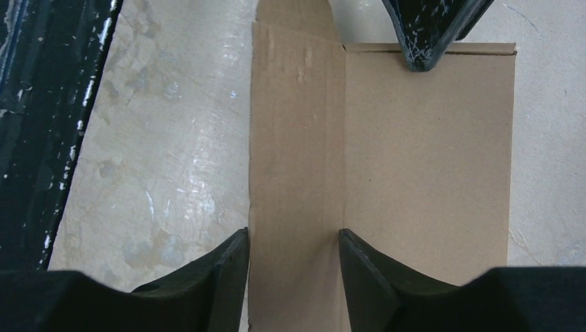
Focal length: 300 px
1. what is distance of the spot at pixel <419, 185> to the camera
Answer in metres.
0.158 metres
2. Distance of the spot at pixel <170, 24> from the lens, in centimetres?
21.2 centimetres
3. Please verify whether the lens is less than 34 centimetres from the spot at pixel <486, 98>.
yes
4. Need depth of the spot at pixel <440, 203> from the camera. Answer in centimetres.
15.7 centimetres
